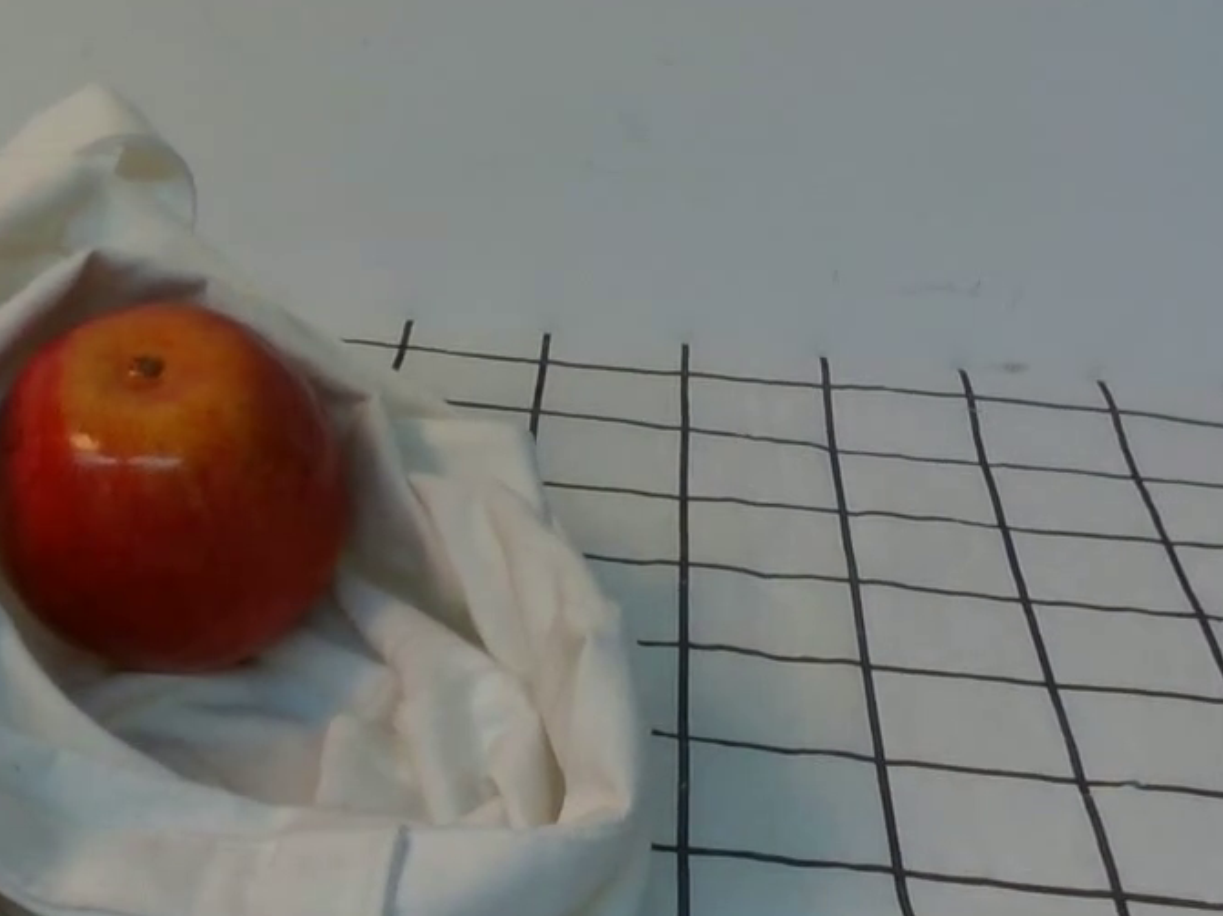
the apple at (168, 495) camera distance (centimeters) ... 36.1
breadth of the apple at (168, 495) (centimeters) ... 8.4
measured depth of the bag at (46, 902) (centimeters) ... 28.3
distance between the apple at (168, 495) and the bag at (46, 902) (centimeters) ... 11.0
